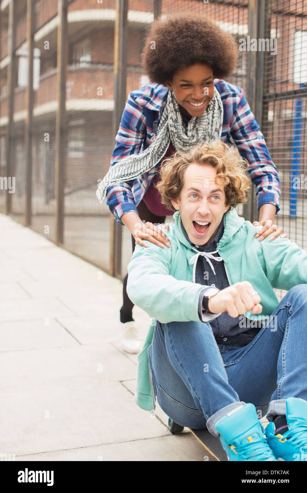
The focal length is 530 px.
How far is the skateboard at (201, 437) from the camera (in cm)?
198.6
